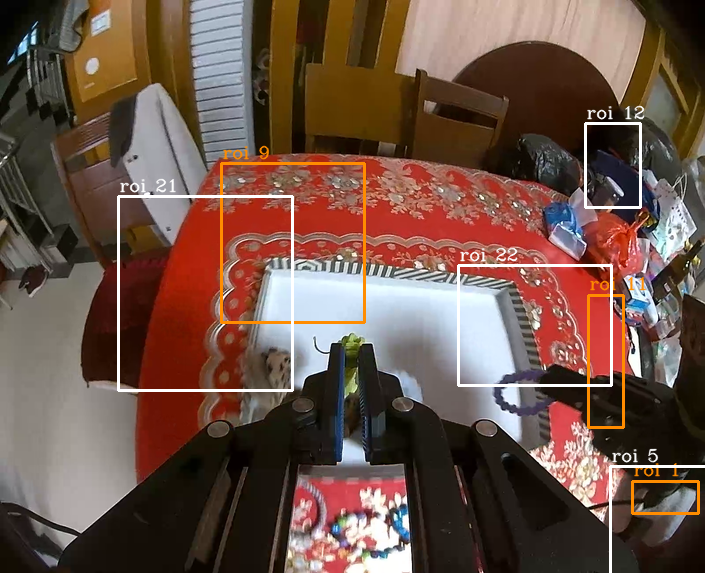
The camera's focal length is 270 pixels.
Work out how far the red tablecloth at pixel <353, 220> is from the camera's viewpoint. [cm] Roughly 40.7 centimeters.
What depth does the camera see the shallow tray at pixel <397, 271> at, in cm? Roughly 31.8 centimeters.
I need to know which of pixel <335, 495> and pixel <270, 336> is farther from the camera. Pixel <270, 336>.
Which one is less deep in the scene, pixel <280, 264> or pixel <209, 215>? Pixel <280, 264>.
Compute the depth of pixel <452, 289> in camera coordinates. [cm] Roughly 34.3 centimeters.
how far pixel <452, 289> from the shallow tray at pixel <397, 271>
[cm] Roughly 8.7 centimeters.
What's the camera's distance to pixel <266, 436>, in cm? Roughly 6.3 centimeters.
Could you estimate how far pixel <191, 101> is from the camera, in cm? Roughly 66.6 centimeters.
